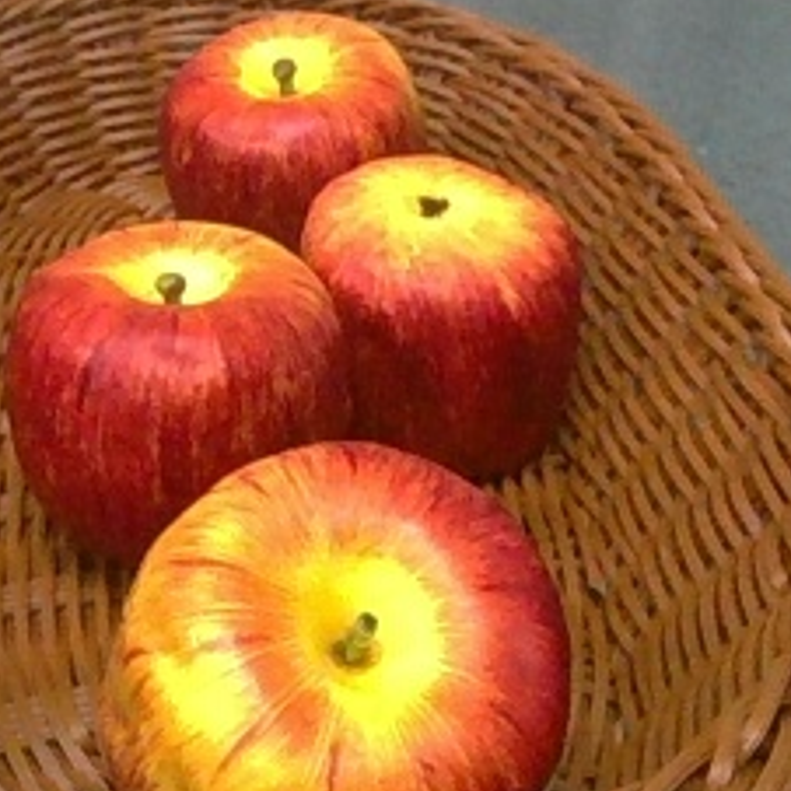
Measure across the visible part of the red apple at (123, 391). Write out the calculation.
Actual size ≈ 6.9 cm
Edges: (18, 456), (314, 275)
Size in pixels = √((314 - 18)² + (456 - 275)²) = 347 px
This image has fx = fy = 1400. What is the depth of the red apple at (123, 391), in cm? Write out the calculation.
Distance from the camera = focal length · actual size / size in pixels = 1400 · 6.9 / 347 = 27.8 cm
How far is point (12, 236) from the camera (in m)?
0.414
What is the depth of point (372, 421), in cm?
30.9
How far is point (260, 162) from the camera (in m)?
0.343
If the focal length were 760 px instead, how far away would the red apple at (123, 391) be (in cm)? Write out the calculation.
Distance from the camera = focal length · actual size / size in pixels = 760 · 6.9 / 347 = 15.1 cm
